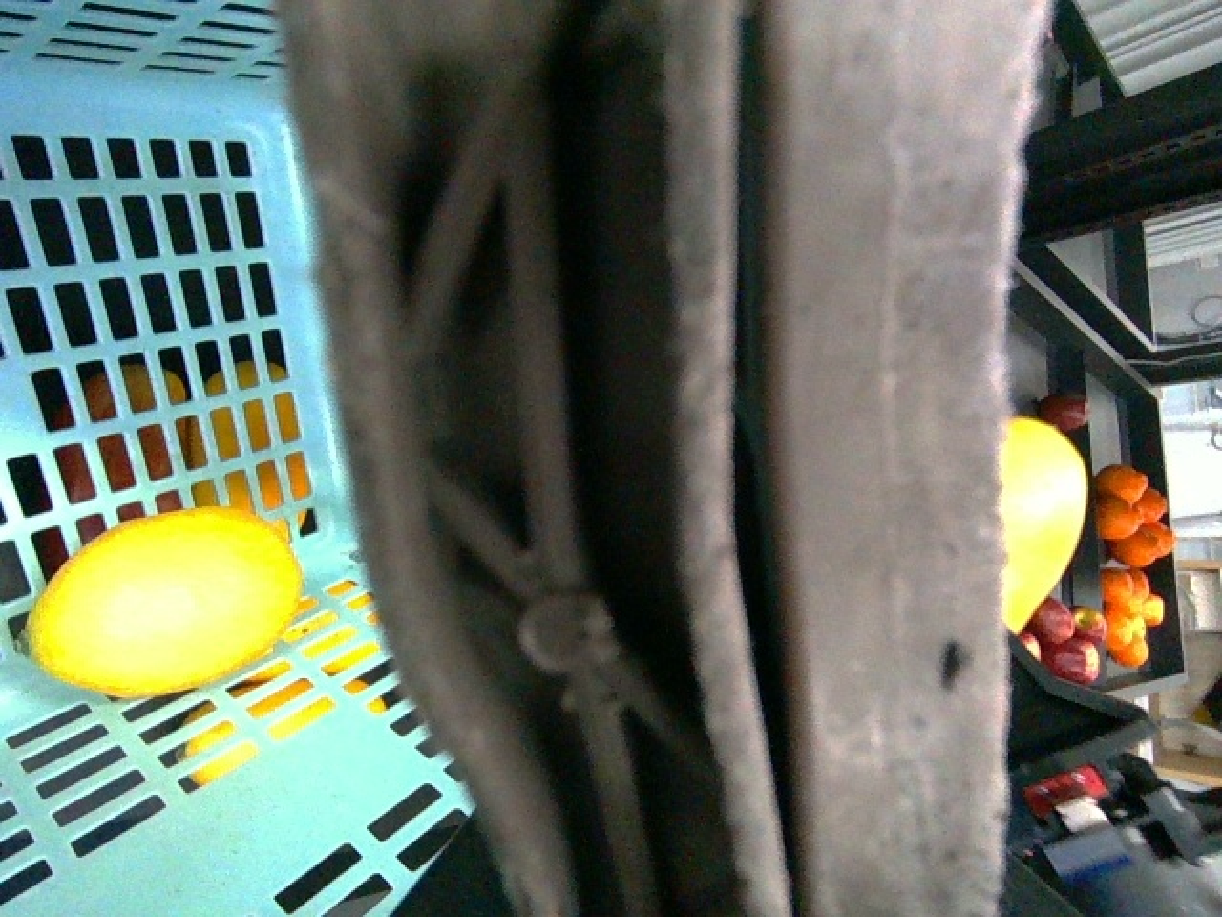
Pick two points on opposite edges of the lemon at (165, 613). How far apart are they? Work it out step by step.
Real span ≈ 6.0 cm
Opposite edges: (145, 516), (182, 690)
Apparent span = sqrt((182 - 145)^2 + (690 - 516)^2) = 178 px
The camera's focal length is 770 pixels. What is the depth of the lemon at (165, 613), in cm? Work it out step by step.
Distance = focal length * real span / apparent span = 770 * 6.0 / 178 = 26.0 cm
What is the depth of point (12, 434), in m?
0.25
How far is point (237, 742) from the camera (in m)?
0.26
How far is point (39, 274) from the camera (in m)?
0.25
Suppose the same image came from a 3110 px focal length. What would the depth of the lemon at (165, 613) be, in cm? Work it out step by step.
Distance = focal length * real span / apparent span = 3110 * 6.0 / 178 = 104.8 cm
